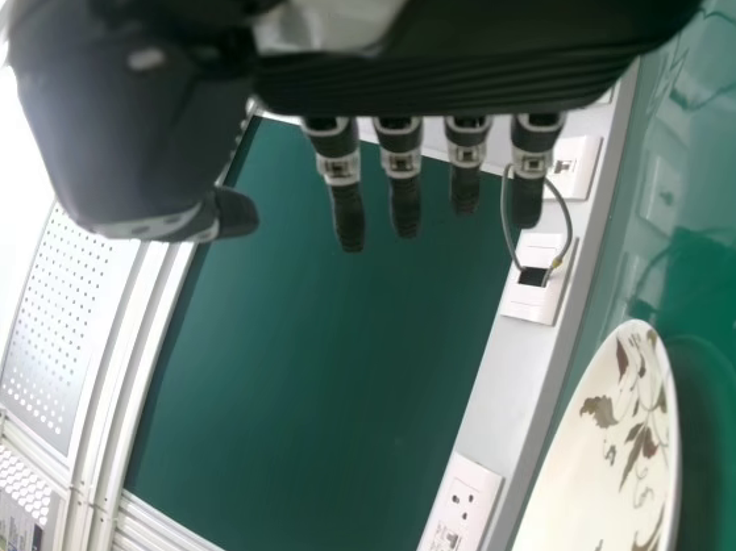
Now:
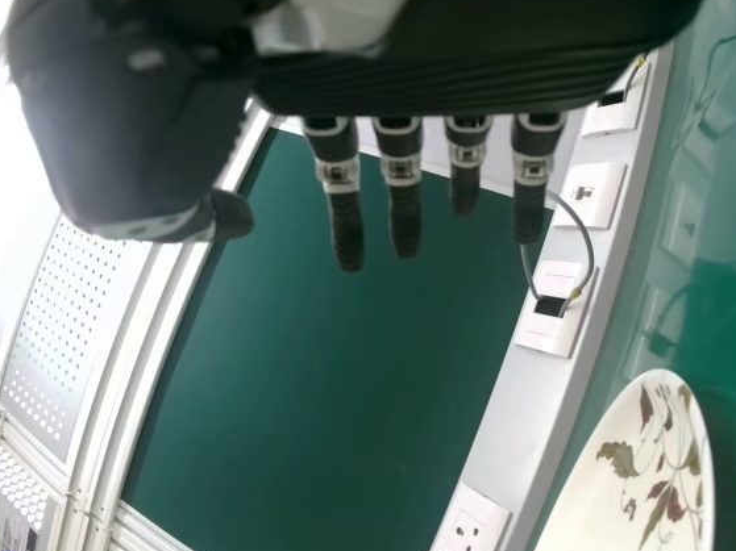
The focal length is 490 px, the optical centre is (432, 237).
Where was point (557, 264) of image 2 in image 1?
[538, 236]
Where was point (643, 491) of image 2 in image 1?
[621, 436]
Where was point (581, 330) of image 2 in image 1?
[563, 298]
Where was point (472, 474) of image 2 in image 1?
[465, 443]
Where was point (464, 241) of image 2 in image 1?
[447, 218]
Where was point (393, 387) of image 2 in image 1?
[384, 362]
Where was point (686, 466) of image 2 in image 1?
[658, 406]
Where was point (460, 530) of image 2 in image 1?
[455, 498]
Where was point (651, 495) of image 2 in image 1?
[628, 438]
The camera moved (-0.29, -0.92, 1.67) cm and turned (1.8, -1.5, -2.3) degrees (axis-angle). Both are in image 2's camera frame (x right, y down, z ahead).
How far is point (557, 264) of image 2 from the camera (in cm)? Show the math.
In image 1: (538, 236)
Lens distortion: small
With the camera's turn undone = (538, 236) rotated by (-1.8, 1.5, 2.3) degrees = (551, 256)
Parallax in y = 256 − 264 = -8 px, too small to triangulate
Depth ≈ 56.2 cm
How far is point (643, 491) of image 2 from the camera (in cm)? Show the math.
In image 1: (621, 436)
Lens distortion: too large to triangulate
Depth ≈ 20.0 cm
